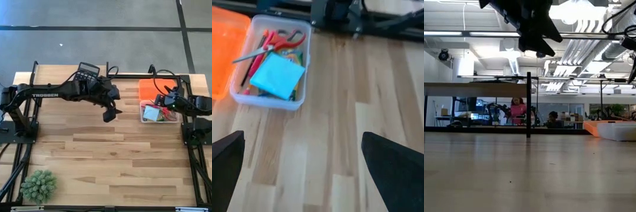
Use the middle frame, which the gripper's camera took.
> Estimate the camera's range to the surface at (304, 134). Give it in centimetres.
Roughly 34.4 centimetres
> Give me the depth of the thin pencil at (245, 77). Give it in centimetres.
Roughly 36.4 centimetres
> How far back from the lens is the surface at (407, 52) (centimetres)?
Roughly 50.7 centimetres
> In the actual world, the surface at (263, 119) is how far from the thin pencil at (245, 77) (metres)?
Roughly 0.095 metres
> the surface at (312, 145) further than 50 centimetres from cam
No
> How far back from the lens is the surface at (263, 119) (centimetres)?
Roughly 34.1 centimetres
